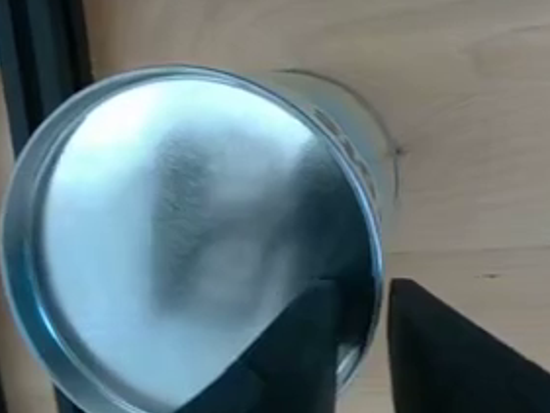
The distance between the lens and point 114,49 is 0.192 m.
Seen from the camera, point 351,16 lies at a depth of 0.175 m.
As far as I can tell, point 36,404 is 0.224 m from the camera.
Seen from the camera, point 423,173 lies at a depth of 0.182 m.
In this image, the depth of point 453,190 is roughly 0.181 m.
From the viewpoint of this photo, point 507,44 is 0.168 m away.
